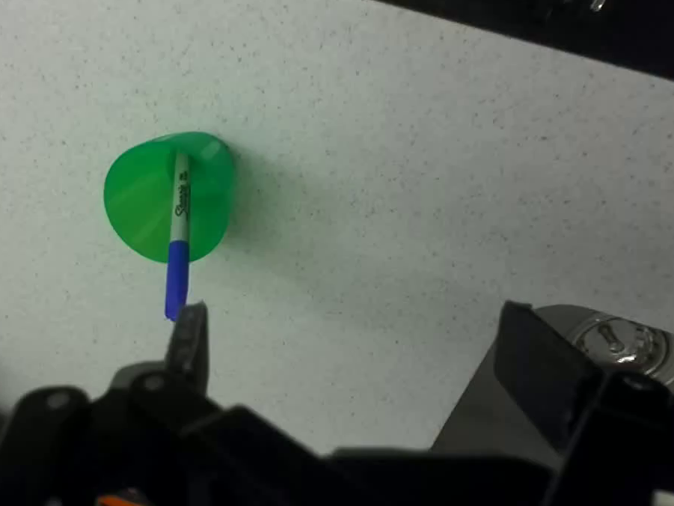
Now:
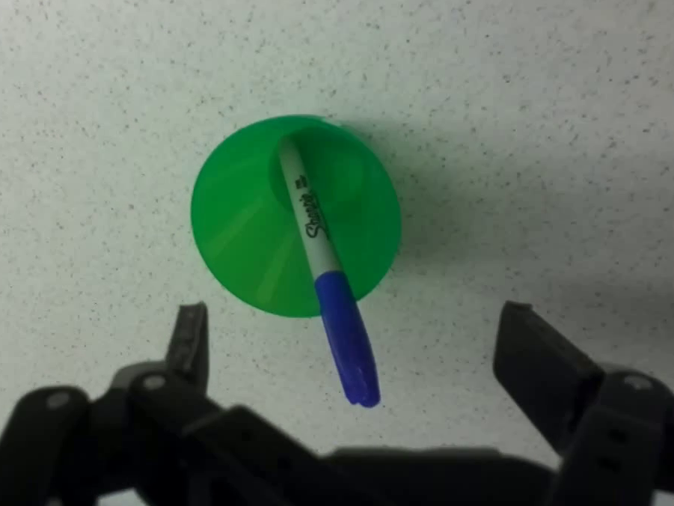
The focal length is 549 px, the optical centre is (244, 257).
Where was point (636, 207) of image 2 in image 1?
[375, 252]
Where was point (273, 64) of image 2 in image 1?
[191, 87]
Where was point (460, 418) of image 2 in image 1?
[246, 347]
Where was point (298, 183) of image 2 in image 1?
[181, 176]
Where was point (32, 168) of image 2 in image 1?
out of view
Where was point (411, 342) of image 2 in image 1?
[229, 292]
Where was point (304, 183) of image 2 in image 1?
[185, 177]
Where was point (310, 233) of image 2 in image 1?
[177, 212]
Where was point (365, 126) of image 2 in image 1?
[238, 149]
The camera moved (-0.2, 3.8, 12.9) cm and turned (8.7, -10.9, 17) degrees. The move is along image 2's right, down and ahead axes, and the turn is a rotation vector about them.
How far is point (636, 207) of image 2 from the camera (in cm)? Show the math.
Same point in image 1: (375, 252)
Lens distortion: small
Corrected for the turn = (375, 252) rotated by (-8.7, 10.9, -17) degrees = (497, 280)
Shift in x = 497 - 636 = -139 px
Pixels from centre = 497 - 244 = 253 px
Depth = (focal length * move right - pixels from centre * move ahead) / shift = (549 * (-0.2) - 253 * 12.9) / (-139) = (-109.8 - 3263.7) / (-139) = -3373.5 / (-139) = 24.3 cm
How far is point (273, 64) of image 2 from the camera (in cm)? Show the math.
Same point in image 1: (191, 87)
Lens distortion: small
Corrected for the turn = (191, 87) rotated by (-8.7, 10.9, -17) degrees = (261, 182)
Shift in y = 182 - 64 = 118 px
Pixels from centre = 182 - 257 = -75 px
Depth = (focal length * move down - pixels from centre * move ahead) / shift = (549 * 3.8 - (-75) * 12.9) / 118 = (2086.2 - (-967.5)) / 118 = 3053.7 / 118 = 25.9 cm
